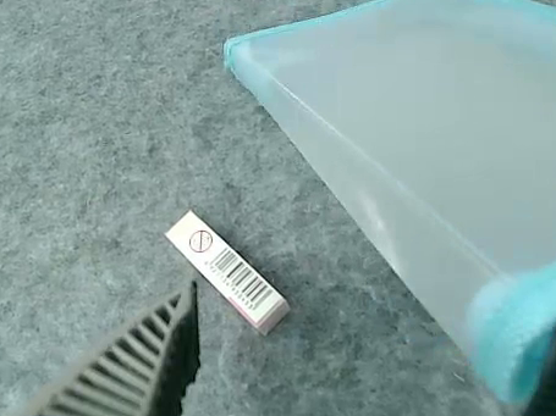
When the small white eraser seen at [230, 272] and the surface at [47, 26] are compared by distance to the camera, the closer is the small white eraser seen at [230, 272].
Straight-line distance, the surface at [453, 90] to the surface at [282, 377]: 135 millimeters.
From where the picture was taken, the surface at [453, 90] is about 227 millimeters away.
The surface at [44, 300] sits 253 millimeters from the camera.
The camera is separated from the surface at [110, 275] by 255 millimeters.
